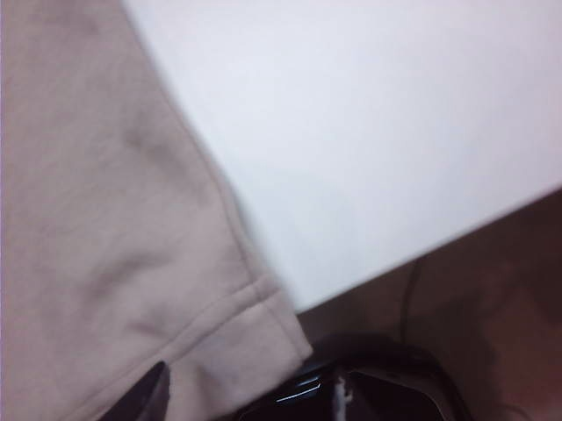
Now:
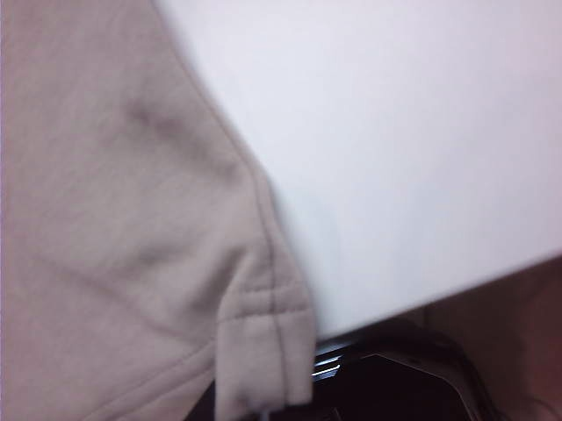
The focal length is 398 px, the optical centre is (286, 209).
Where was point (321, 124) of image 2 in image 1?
[275, 145]
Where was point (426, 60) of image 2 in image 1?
[353, 95]
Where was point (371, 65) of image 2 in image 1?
[311, 99]
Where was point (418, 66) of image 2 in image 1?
[347, 99]
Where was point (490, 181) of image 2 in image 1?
[406, 187]
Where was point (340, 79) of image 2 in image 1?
[288, 110]
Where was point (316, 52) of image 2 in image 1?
[269, 89]
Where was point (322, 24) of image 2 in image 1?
[273, 67]
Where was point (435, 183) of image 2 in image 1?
[365, 190]
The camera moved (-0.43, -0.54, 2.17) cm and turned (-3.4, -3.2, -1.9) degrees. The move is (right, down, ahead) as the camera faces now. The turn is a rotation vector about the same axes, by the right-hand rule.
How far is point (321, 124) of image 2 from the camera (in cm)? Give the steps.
Same point in image 1: (275, 145)
Lens distortion: small
With the camera's turn undone = (275, 145) rotated by (3.4, 3.2, 1.9) degrees = (300, 121)
Shift in x = 300 - 321 = -21 px
Pixels from centre = 300 - 286 = 14 px
Depth = (focal length × move right - pixels from centre × move ahead) / shift = (398 × (-0.43) - 14 × 2.17) / (-21) = (-171.14 - 30.38) / (-21) = -201.52 / (-21) = 9.6 cm
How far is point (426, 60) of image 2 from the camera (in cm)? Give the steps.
Same point in image 1: (353, 95)
Lens distortion: small
With the camera's turn undone = (353, 95) rotated by (3.4, 3.2, 1.9) degrees = (382, 70)
Shift in x = 382 - 426 = -44 px
Pixels from centre = 382 - 286 = 96 px
Depth = (focal length × move right - pixels from centre × move ahead) / shift = (398 × (-0.43) - 96 × 2.17) / (-44) = (-171.14 - 208.32) / (-44) = -379.46 / (-44) = 8.6 cm
